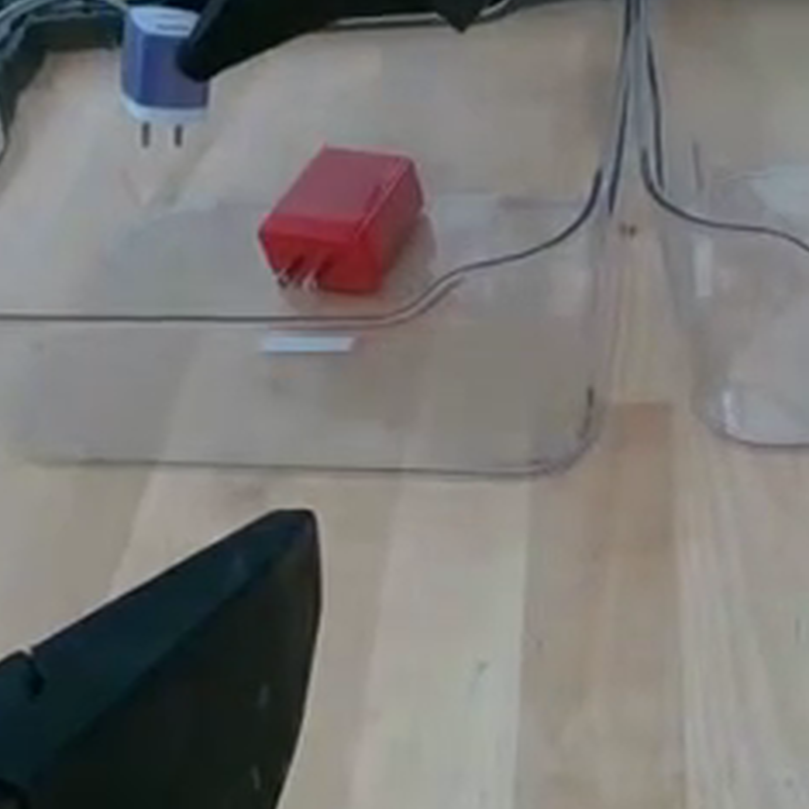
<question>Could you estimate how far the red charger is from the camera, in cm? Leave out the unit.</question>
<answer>44.1</answer>
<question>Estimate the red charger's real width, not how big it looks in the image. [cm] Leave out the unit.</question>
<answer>6.4</answer>
